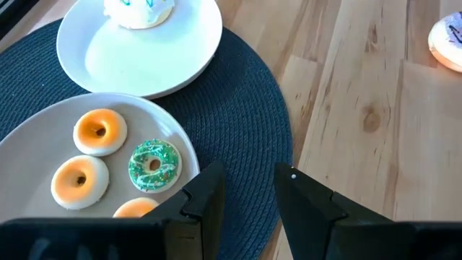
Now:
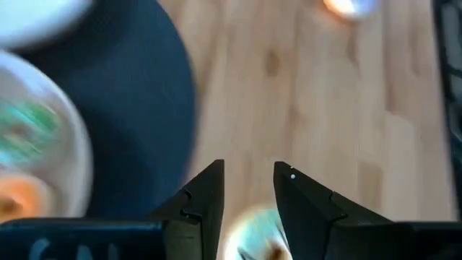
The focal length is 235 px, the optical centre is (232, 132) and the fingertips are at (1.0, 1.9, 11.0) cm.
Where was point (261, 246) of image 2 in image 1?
out of view
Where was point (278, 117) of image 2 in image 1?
[376, 175]
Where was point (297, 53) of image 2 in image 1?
[399, 108]
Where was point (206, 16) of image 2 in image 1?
[305, 74]
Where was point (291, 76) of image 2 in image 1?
[392, 132]
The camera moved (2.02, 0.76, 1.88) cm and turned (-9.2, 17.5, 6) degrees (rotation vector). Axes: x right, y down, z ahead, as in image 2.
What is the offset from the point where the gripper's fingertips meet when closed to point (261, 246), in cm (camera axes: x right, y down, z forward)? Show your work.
Same point in image 1: out of view, so can't triangulate
Depth ~ 18.9 cm
Right of the camera = (x - centre x) * depth / focal length = (261 - 232) * 18.9 / 235 = 2.3 cm
Down from the camera = (y - centre y) * depth / focal length = (246 - 132) * 18.9 / 235 = 9.2 cm
Offset = (right, down, depth) - fingertips = (2.3, 9.2, 18.9) - (1.0, 1.9, 11.0) = (1.3, 7.3, 7.9) cm
If I closed now, would that point be between the fingertips? no
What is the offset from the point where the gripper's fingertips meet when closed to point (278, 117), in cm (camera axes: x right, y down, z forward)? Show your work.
Same point in image 1: (376, 175)
Lens distortion: small, but the parallax is too slight for a reliable depth
Depth ~ 25.2 cm
Right of the camera = (x - centre x) * depth / focal length = (278 - 232) * 25.2 / 235 = 4.9 cm
Down from the camera = (y - centre y) * depth / focal length = (117 - 132) * 25.2 / 235 = -1.6 cm
Offset = (right, down, depth) - fingertips = (4.9, -1.6, 25.2) - (1.0, 1.9, 11.0) = (3.9, -3.5, 14.2) cm
If I closed now, would that point be between the fingertips? no
